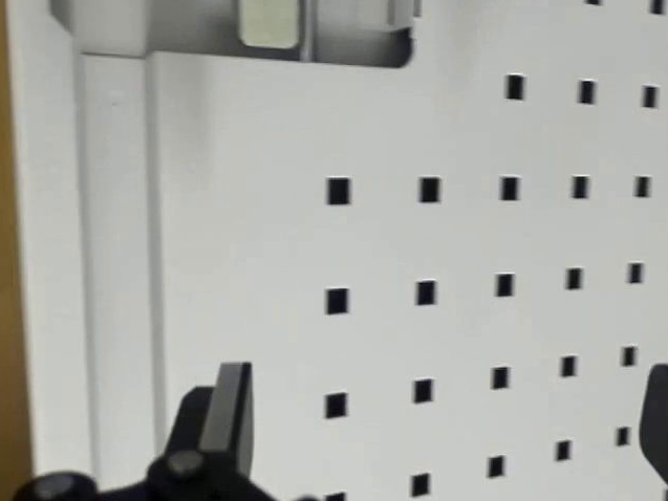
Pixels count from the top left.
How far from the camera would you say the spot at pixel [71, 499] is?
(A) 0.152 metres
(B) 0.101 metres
B
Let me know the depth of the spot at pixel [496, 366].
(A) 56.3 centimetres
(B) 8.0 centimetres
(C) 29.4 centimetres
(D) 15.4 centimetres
C
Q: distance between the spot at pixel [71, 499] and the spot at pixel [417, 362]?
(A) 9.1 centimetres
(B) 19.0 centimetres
B
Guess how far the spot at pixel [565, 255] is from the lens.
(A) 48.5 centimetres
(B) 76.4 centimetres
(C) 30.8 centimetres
C
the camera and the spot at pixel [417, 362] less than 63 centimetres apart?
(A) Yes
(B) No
A
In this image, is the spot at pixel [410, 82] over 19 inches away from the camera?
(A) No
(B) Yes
A
